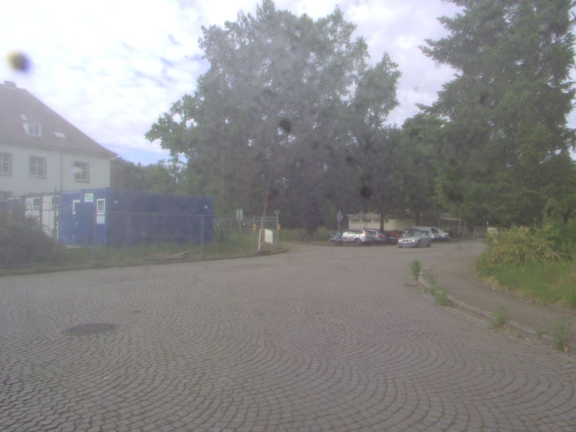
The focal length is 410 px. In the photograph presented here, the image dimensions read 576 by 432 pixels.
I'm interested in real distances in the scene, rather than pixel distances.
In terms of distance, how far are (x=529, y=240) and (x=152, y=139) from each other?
69806 mm

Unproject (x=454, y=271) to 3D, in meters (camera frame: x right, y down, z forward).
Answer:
(6.06, 1.94, 14.51)

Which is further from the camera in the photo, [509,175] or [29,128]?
[29,128]

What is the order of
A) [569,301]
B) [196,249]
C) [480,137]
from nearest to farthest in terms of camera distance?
[569,301] → [480,137] → [196,249]

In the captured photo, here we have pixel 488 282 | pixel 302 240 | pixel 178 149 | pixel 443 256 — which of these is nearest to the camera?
pixel 488 282

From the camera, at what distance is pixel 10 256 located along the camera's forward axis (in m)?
15.2

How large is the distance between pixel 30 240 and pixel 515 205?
1751cm

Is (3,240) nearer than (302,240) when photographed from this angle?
Yes

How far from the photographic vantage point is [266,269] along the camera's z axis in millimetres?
15113

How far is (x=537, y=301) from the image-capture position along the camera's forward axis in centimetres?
825

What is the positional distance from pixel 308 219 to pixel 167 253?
28.4 m

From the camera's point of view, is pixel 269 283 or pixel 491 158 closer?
pixel 269 283

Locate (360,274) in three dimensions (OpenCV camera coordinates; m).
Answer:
(2.58, 1.97, 14.31)

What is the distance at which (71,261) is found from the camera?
55.9 ft

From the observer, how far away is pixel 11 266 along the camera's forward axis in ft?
49.8

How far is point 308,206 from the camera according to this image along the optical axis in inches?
1849

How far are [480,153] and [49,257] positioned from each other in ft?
54.8

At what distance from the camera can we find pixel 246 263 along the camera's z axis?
669 inches

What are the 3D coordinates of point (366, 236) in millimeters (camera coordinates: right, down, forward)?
(7659, 1923, 39550)

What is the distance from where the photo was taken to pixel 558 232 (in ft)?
39.6

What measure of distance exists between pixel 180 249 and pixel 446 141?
13.5 metres

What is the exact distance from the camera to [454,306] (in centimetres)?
862

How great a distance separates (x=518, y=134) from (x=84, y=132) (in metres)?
50.5
